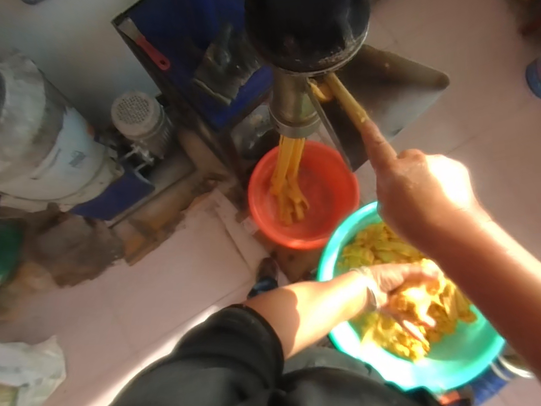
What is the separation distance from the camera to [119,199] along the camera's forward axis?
1361 millimetres

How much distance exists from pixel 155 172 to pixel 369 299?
3.839 feet

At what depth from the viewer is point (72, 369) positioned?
4.712 ft

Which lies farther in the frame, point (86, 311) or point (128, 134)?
point (86, 311)

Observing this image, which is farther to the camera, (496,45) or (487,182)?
(496,45)

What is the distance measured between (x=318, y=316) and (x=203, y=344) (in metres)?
0.18

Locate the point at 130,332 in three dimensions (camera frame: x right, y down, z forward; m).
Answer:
(-0.690, 0.638, 1.424)

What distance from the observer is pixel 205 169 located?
1.38 meters

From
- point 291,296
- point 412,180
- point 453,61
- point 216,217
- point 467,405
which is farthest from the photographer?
point 453,61

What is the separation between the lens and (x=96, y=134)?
950mm

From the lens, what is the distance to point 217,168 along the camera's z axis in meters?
1.37

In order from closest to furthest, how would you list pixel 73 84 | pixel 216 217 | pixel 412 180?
pixel 412 180 < pixel 73 84 < pixel 216 217

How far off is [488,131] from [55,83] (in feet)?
5.91

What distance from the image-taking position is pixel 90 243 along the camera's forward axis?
1.41 m

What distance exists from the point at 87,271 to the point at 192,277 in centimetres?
54.6

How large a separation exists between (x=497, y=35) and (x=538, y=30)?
0.640ft

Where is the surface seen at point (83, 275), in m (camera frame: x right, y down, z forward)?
(-0.944, 0.364, 1.461)

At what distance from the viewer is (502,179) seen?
4.646 feet

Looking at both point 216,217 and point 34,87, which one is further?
point 216,217

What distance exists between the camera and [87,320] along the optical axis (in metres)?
1.43

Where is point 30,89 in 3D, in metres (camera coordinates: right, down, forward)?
(-0.535, -0.254, 0.646)

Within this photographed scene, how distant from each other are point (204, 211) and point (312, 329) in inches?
43.62

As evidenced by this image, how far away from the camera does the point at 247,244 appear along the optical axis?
53.57 inches
